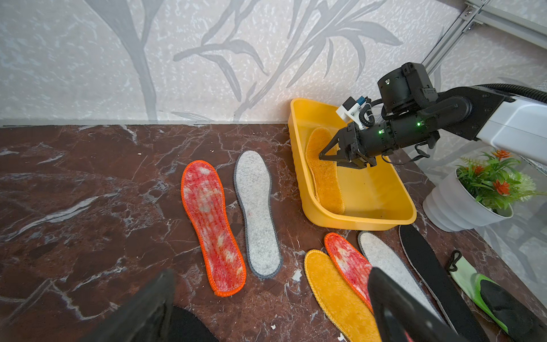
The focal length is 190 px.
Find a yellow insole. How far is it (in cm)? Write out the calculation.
Position in the image: (342, 305)
Opposite edges: (324, 312), (353, 290)
Span in the image = √((353 - 324)² + (312 - 290)²) = 36 px
Physical span ≈ 6.1 cm
Distance = focal length × physical span / span in the image = 190 × 6.1 / 36 = 32.2 cm
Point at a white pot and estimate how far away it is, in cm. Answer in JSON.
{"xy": [453, 209], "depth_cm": 44.4}
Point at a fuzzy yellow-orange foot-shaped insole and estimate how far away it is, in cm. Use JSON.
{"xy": [322, 168], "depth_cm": 47.1}
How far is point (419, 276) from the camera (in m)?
0.39
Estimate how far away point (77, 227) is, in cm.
27.8
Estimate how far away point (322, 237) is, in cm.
38.2
